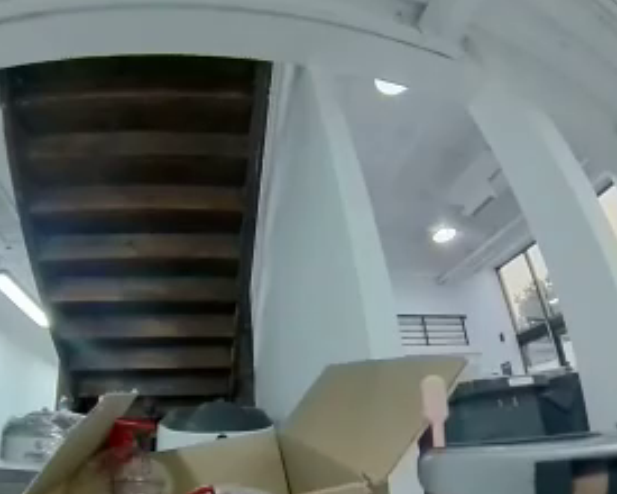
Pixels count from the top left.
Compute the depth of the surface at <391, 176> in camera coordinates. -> approximately 17.3 feet
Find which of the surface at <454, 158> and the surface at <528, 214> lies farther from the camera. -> the surface at <454, 158>
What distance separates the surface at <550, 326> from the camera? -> approximately 20.7 feet
